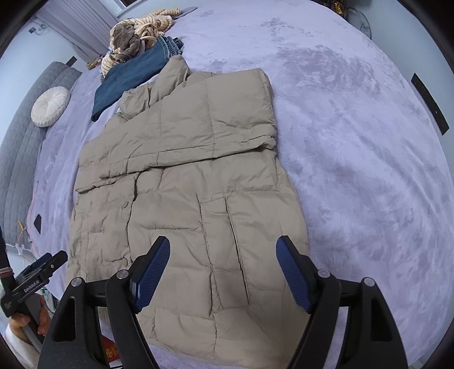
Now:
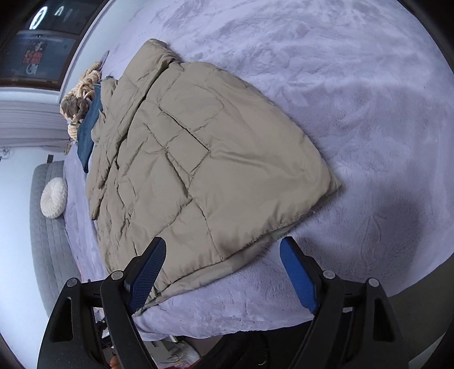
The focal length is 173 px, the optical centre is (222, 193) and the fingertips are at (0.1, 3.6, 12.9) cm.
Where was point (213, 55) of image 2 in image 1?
[310, 190]
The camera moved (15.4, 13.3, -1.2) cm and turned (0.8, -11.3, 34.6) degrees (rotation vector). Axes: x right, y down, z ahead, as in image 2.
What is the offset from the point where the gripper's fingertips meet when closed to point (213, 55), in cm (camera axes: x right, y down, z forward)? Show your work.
Match in image 1: (310, 190)
Lens distortion: too large to triangulate
Depth ≈ 20.5 cm
Right of the camera ≈ -1.4 cm
Down from the camera ≈ -21.3 cm
From the fingertips = (right, down, depth) − fingertips = (-1.4, -21.3, 20.5) − (0.1, 3.6, 12.9) = (-1.5, -24.9, 7.6) cm
If I closed now, would that point be between the fingertips? no
